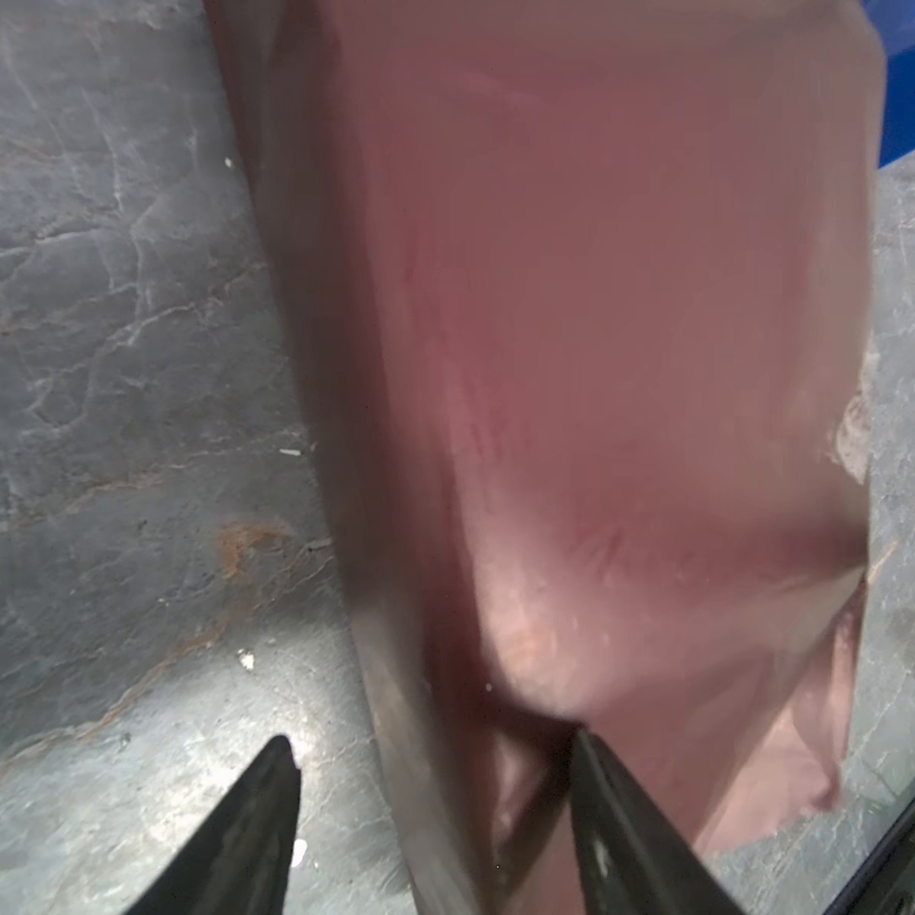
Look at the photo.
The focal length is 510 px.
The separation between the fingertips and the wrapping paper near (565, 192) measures 0.095m.
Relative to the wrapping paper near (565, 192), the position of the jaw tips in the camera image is lower.
